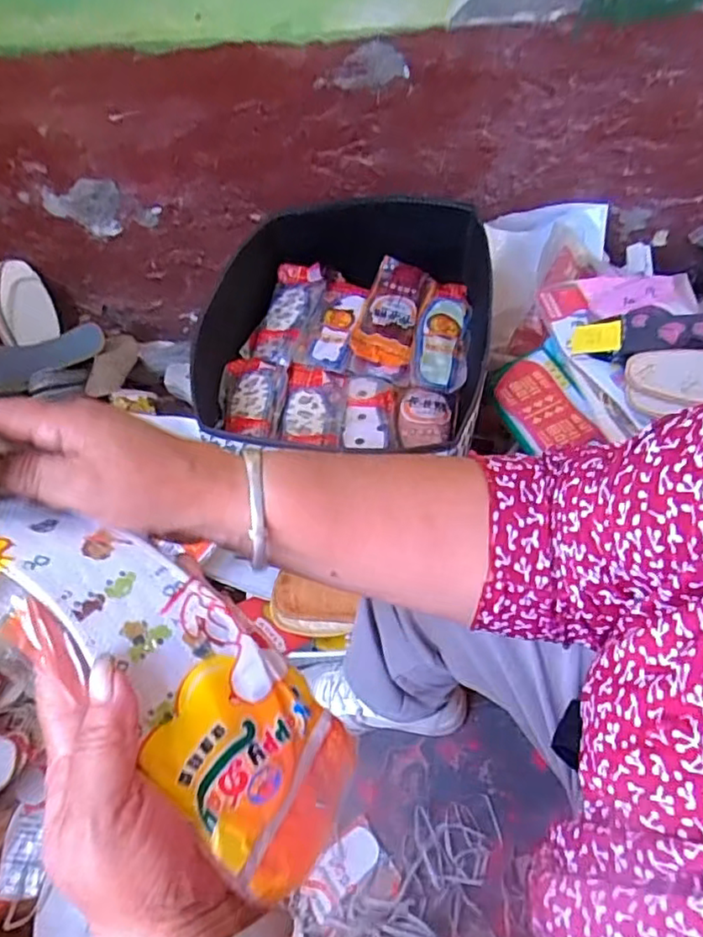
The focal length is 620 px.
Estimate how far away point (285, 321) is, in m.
0.89
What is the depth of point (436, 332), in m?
0.87
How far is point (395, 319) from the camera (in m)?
0.86
